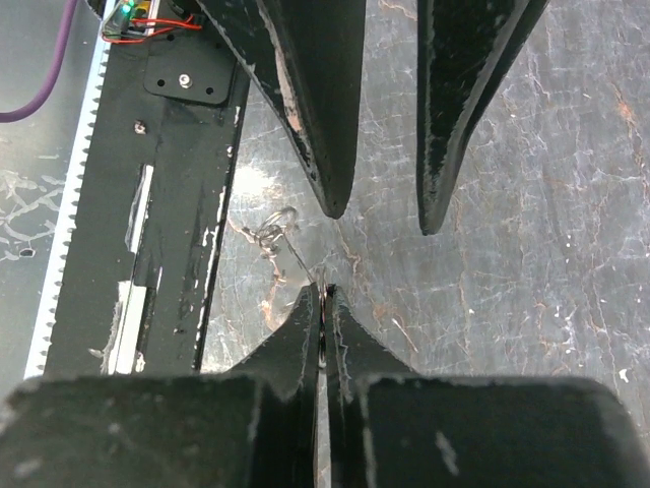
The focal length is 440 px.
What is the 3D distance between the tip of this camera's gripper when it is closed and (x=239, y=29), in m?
0.088

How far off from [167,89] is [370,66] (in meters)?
0.171

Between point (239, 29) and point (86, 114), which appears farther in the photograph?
point (86, 114)

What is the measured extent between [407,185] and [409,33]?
0.136 metres

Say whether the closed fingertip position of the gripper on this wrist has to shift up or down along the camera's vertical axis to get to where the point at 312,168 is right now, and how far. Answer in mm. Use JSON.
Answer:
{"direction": "up", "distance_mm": 37}

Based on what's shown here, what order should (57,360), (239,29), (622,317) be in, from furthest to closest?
(622,317) → (57,360) → (239,29)

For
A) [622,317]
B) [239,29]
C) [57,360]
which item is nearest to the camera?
[239,29]

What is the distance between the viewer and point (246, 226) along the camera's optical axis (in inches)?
14.17

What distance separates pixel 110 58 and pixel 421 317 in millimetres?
335

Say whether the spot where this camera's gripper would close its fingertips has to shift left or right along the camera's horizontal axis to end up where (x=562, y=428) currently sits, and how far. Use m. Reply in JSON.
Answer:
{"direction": "right", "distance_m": 0.017}

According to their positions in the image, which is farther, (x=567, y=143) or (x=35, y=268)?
(x=567, y=143)

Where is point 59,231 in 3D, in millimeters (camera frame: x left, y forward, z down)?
(211, 349, -10)

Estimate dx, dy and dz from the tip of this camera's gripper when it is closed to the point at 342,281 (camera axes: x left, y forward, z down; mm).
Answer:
(-15, 210, 13)

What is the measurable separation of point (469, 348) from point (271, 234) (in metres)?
0.188

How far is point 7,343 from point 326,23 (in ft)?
1.198

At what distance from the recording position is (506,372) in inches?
14.15

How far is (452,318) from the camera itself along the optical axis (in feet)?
1.186

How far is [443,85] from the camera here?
0.084 meters

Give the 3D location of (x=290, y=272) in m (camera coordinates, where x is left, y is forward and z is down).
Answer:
(0.028, 0.358, 0.024)

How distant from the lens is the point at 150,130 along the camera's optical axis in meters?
0.359

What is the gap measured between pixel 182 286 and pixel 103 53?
205 millimetres

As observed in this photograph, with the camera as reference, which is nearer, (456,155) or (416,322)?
(456,155)

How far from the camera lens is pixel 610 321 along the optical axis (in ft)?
1.208

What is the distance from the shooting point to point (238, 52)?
9.3 centimetres

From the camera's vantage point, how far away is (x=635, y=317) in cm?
37.0

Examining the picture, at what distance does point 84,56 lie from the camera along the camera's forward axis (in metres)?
0.364

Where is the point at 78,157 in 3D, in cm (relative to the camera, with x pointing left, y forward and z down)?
(19.9, 35.5, -7.0)
